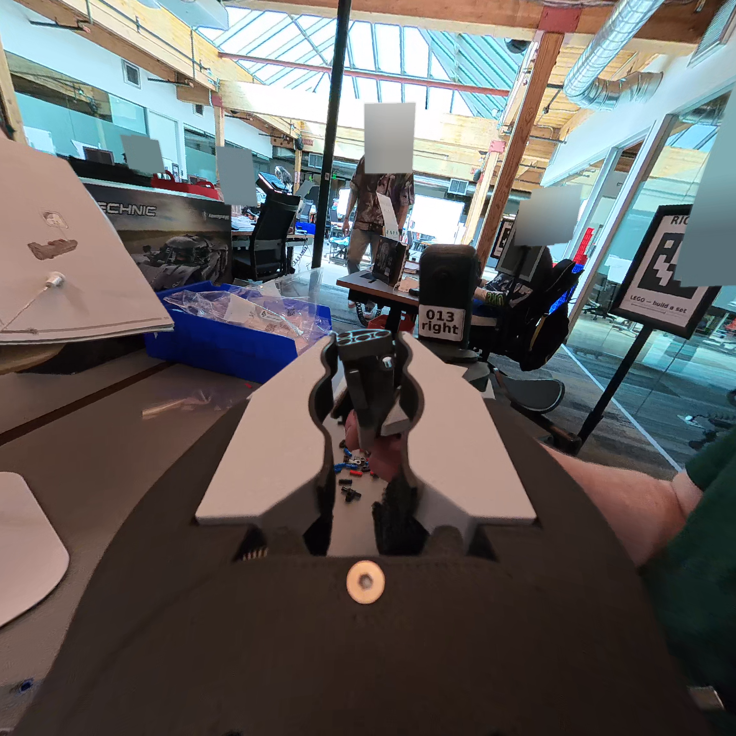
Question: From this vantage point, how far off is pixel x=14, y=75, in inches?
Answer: 170.4

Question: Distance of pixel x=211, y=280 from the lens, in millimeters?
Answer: 692

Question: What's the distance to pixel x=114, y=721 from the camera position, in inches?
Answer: 1.5

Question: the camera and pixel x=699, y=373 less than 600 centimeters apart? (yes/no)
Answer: Yes.

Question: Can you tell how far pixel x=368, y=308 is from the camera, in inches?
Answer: 128.3

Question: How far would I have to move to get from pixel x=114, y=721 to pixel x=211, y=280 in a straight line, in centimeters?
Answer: 76.7

